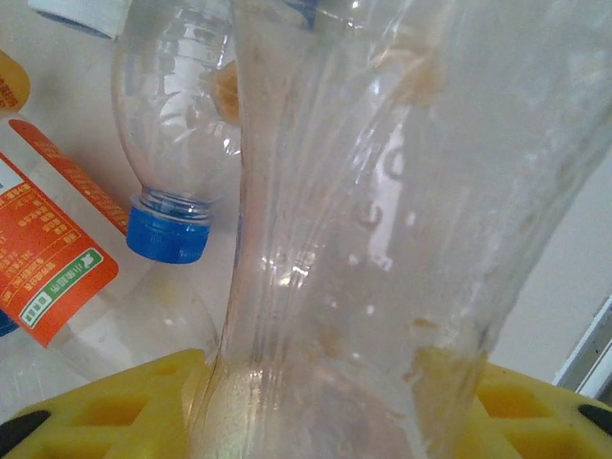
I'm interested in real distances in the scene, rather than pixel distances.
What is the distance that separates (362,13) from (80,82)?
135mm

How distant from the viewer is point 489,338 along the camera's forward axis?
163mm

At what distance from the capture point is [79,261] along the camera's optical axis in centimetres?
13.2

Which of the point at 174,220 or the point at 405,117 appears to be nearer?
the point at 174,220

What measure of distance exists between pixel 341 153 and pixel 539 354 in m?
0.12

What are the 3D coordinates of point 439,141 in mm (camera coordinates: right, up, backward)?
(58, 38, -163)

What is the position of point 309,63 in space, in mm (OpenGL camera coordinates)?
(1, 72, -163)

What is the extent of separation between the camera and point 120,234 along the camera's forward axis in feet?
0.47

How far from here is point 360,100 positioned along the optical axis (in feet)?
0.54

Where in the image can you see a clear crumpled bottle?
[382, 239]

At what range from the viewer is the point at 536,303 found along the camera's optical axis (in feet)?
0.51

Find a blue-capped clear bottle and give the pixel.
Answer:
(172,143)

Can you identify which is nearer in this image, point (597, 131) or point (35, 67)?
point (597, 131)

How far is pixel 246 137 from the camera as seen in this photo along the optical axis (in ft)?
0.55

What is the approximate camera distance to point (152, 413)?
63 mm

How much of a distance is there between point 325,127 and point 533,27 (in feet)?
0.30

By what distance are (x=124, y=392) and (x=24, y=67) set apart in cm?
18.8

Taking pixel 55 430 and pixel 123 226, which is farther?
pixel 123 226

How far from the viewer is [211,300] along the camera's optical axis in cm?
18.0
